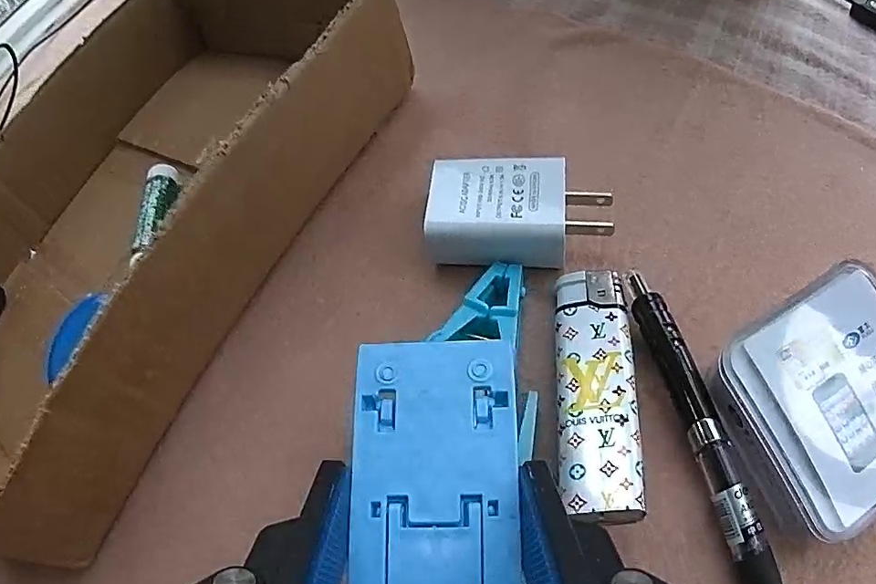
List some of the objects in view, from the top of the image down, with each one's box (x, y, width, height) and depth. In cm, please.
- white power adapter: [424, 157, 190, 111], 18.2 cm
- green glue stick: [129, 163, 53, 103], 23.1 cm
- white patterned lighter: [553, 270, 93, 253], 14.3 cm
- blue round lid: [46, 293, 61, 91], 19.6 cm

